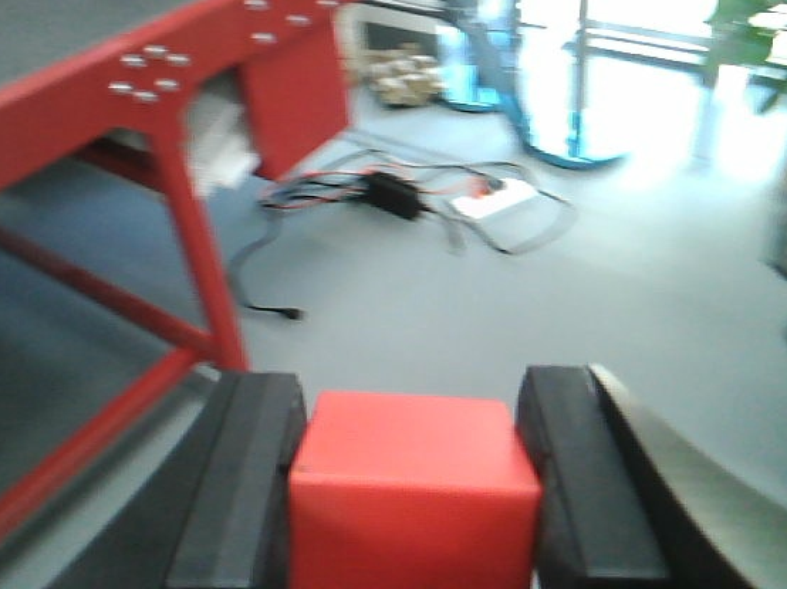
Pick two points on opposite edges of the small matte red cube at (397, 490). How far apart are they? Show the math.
True size ≈ 3.2 cm
Endpoints: (289, 490), (540, 490)
Size in the image = 540 − 289 = 251 px
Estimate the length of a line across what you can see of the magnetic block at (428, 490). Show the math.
True size ≈ 3.2 cm
Endpoints: (289, 490), (540, 490)
Size in the image = 540 − 289 = 251 px
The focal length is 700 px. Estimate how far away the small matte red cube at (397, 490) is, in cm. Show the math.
Depth = focal length × true size / size in the image = 700 × 3.2 / 251 = 8.9 cm
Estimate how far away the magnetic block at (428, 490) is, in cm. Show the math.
Depth = focal length × true size / size in the image = 700 × 3.2 / 251 = 8.9 cm
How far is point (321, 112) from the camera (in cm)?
131.9
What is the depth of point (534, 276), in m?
1.62
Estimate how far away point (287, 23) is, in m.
1.11
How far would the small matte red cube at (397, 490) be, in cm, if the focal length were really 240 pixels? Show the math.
Depth = focal length × true size / size in the image = 240 × 3.2 / 251 = 3.1 cm
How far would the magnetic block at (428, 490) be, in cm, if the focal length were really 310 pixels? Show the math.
Depth = focal length × true size / size in the image = 310 × 3.2 / 251 = 4.0 cm
